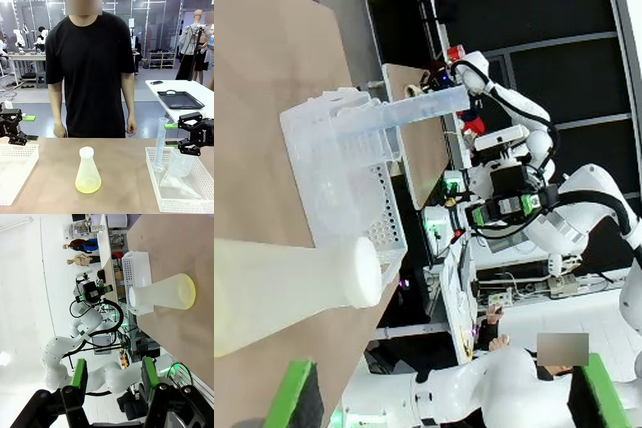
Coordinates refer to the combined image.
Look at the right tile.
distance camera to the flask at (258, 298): 0.32m
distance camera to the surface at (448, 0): 4.19m
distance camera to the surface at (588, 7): 3.96m
